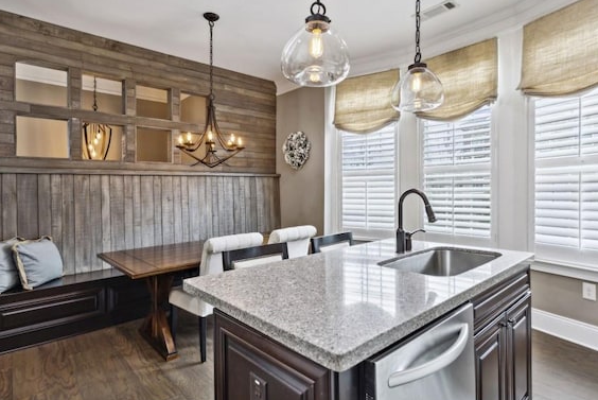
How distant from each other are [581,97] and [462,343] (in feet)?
8.42

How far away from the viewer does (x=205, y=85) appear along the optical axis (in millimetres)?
4397

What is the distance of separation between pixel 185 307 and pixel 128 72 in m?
2.66

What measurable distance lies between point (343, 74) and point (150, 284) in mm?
2294

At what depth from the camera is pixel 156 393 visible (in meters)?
2.23

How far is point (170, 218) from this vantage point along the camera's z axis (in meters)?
4.02

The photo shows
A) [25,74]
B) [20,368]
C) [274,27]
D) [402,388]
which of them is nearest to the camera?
[402,388]

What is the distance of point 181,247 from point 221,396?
97.7 inches

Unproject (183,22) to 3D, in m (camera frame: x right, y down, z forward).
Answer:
(-1.12, -1.73, 3.36)

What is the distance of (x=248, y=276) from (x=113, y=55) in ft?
11.0

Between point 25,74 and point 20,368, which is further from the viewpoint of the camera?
point 25,74

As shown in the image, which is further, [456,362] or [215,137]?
[215,137]

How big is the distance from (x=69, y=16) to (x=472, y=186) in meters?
4.15

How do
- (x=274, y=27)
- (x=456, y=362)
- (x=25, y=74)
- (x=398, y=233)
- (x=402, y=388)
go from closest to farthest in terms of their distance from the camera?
(x=402, y=388)
(x=456, y=362)
(x=398, y=233)
(x=274, y=27)
(x=25, y=74)

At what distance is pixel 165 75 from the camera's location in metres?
4.05

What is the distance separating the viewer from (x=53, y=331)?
294cm

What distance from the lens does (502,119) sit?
124 inches

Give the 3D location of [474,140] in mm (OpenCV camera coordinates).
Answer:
(1731, -586, 3346)

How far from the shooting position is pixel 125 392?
224 cm

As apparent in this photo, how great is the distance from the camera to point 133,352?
2.76 m

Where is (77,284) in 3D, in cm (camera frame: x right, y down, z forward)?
(-192, 74, 304)

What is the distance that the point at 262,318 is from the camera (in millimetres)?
1017

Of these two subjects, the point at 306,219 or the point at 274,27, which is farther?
the point at 306,219
